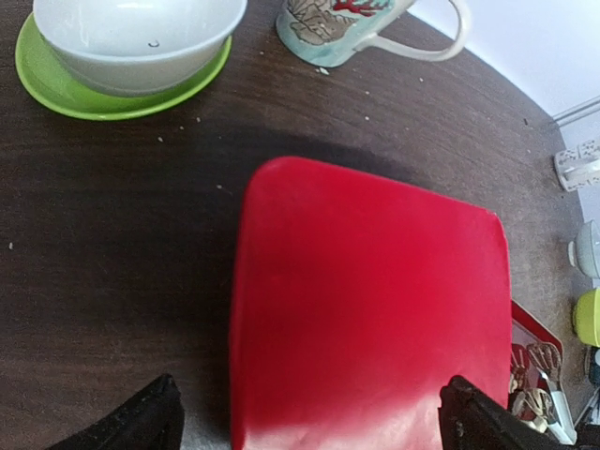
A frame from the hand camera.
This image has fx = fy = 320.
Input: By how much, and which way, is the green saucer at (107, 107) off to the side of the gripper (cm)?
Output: 11.6 cm to the left
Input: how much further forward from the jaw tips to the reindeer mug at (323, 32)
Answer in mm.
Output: ~184 mm
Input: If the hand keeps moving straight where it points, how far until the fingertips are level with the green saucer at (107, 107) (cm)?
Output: ~9.7 cm
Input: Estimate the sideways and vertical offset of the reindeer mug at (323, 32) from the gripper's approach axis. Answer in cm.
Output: 0.9 cm to the right / 14.1 cm up
